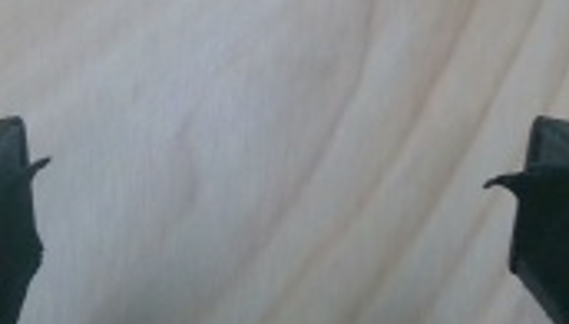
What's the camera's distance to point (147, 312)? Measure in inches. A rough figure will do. The depth is 5 inches.
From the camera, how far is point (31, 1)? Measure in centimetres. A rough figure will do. It's roughly 14 centimetres from the lens.
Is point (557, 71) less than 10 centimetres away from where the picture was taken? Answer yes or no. no
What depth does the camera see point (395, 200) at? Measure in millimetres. Looks like 132 millimetres.
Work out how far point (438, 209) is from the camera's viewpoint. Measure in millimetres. That's 132 millimetres.
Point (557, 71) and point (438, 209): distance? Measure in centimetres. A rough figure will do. It's about 4 centimetres.
